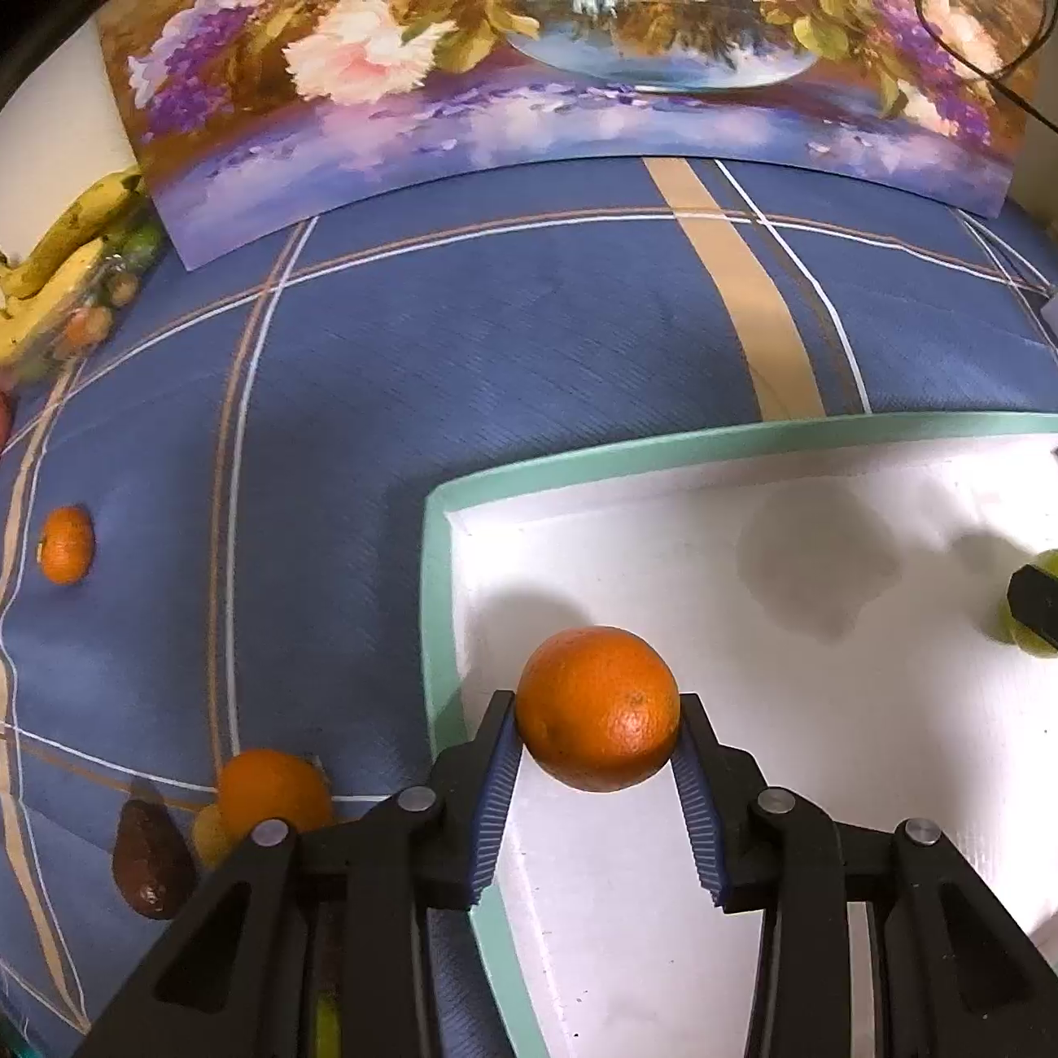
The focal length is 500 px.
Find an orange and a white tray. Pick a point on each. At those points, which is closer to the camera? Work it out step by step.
Orange: at (596, 710), depth ≈ 9.2 cm
White tray: at (439, 585), depth ≈ 11.8 cm
Compare the depths: 9.2 < 11.8
Answer: orange
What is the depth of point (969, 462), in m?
0.154
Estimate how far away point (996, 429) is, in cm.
13.8
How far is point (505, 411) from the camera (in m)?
0.155
